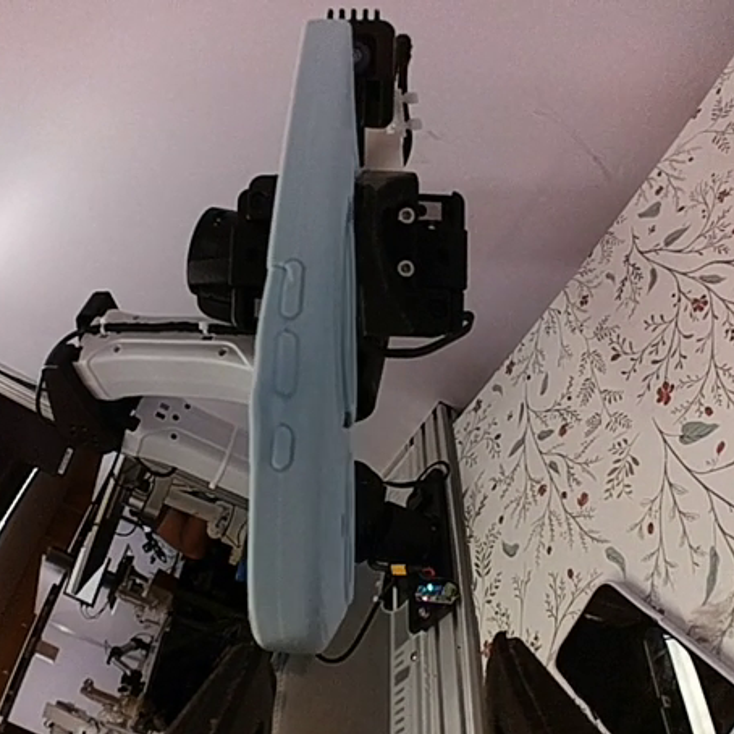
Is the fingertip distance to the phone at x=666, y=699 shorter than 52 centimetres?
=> Yes
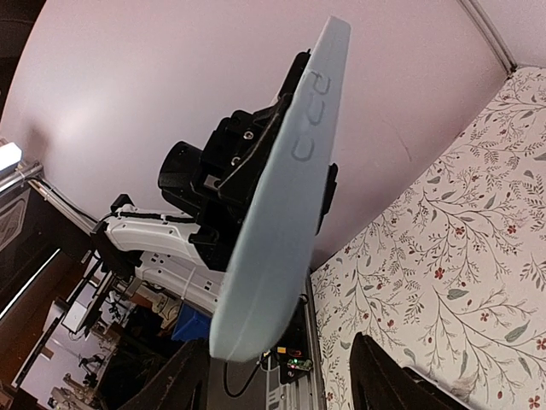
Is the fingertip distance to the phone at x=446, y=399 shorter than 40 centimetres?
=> Yes
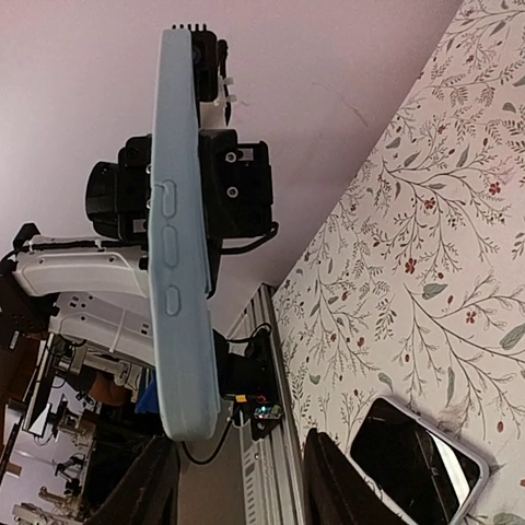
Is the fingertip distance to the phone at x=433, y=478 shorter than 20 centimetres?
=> No
